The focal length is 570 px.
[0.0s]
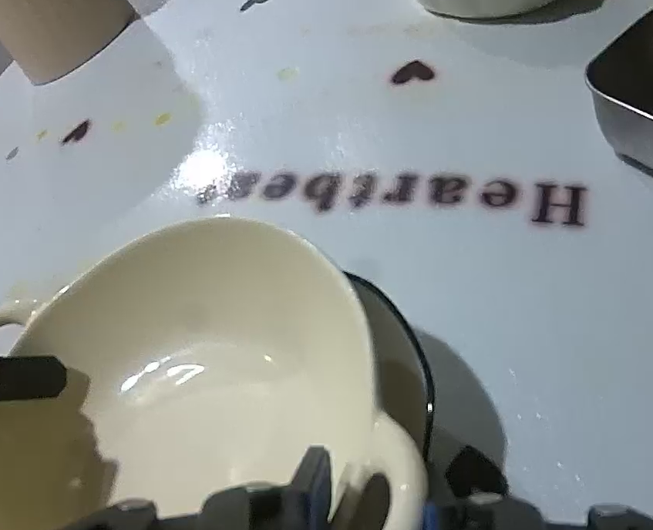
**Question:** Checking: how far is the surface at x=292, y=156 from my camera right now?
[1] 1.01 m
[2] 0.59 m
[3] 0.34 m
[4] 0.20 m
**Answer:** 3

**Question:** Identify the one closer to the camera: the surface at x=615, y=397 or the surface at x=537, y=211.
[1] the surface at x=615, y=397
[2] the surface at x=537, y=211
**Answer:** 1

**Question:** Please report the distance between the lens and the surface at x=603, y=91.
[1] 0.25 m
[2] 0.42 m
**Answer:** 1

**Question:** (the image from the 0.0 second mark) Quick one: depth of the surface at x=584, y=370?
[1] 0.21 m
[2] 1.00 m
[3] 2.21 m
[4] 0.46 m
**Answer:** 1

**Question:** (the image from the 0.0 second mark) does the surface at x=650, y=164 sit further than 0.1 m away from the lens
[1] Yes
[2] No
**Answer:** 1

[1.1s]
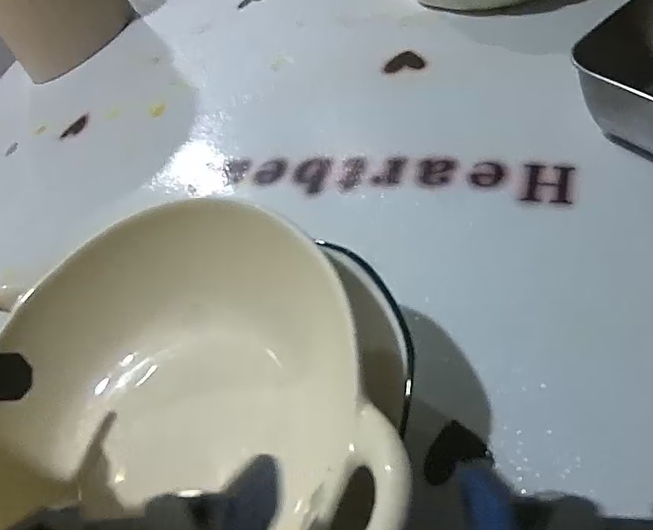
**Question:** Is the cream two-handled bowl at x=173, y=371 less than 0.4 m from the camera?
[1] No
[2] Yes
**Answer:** 2

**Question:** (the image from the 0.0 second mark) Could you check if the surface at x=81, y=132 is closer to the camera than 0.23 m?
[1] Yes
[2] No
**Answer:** 2

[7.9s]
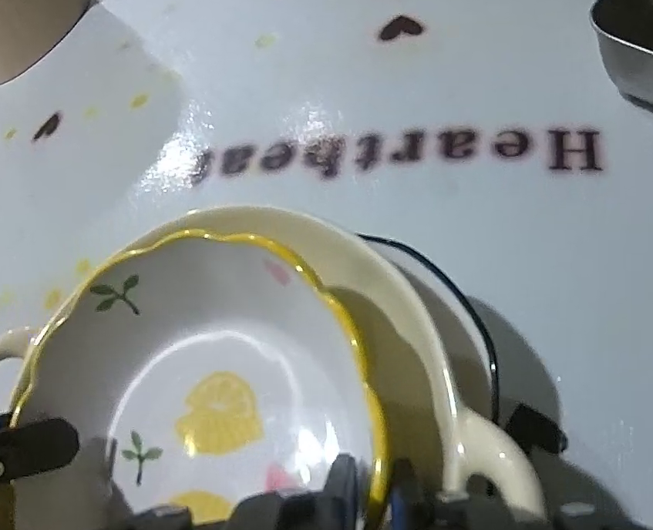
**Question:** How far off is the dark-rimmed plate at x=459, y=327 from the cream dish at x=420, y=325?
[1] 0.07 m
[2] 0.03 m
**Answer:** 2

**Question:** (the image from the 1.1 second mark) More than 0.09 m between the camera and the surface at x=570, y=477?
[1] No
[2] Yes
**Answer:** 2

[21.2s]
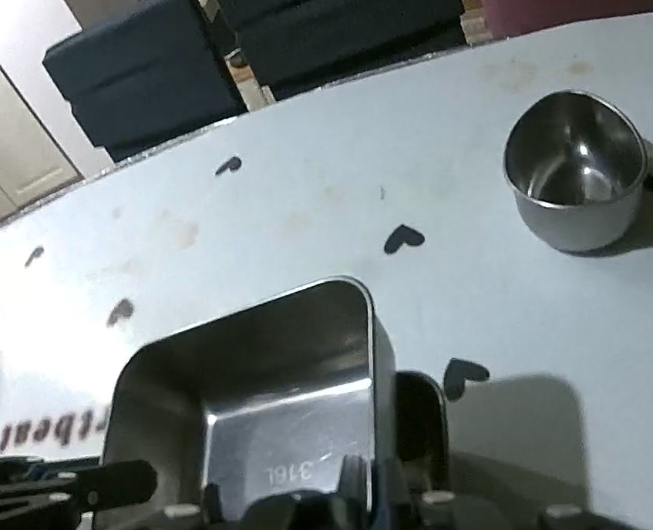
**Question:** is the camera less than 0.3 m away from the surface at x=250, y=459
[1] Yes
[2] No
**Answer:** 1

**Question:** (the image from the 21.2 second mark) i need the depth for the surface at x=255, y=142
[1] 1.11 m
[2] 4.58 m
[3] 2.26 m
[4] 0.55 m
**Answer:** 4

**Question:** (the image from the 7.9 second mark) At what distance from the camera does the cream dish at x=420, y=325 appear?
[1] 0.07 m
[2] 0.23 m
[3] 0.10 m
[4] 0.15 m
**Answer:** 4

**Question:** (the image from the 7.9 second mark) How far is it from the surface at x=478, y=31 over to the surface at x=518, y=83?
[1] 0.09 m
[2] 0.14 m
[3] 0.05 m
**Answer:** 3

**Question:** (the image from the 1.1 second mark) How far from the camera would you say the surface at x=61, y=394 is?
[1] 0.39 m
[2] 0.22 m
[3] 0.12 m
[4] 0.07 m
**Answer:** 2

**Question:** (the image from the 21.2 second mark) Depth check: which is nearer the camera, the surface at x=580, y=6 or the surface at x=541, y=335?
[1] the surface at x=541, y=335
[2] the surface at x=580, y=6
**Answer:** 1

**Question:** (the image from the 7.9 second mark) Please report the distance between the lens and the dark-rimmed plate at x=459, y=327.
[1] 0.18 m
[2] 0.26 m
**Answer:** 1

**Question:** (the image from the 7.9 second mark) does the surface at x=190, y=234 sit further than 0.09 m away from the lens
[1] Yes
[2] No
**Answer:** 1

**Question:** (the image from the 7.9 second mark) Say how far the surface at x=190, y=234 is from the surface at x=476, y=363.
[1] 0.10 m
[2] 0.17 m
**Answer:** 1

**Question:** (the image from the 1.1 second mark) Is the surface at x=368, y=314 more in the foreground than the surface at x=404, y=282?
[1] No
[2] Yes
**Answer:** 2

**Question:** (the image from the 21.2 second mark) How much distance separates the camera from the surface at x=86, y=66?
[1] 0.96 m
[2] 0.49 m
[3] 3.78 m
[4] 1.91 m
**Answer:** 1

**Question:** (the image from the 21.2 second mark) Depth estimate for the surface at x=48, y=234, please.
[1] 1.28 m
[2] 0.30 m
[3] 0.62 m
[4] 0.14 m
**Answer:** 3

